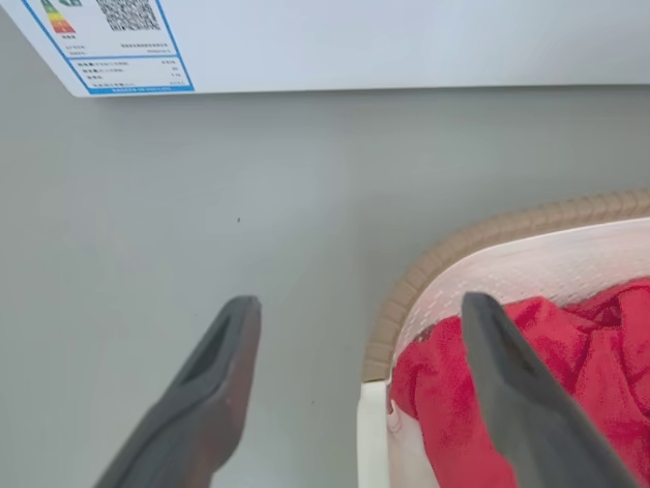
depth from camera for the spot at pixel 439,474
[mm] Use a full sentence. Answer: The depth at the spot at pixel 439,474 is 282 mm.
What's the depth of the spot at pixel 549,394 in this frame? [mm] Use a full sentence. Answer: The spot at pixel 549,394 is at a depth of 74 mm.
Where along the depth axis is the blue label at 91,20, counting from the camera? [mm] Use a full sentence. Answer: In camera coordinates, the blue label at 91,20 has a depth of 269 mm.
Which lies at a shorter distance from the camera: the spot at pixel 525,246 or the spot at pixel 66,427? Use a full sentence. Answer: Of the spot at pixel 525,246 and the spot at pixel 66,427, the shallower in depth is the spot at pixel 525,246.
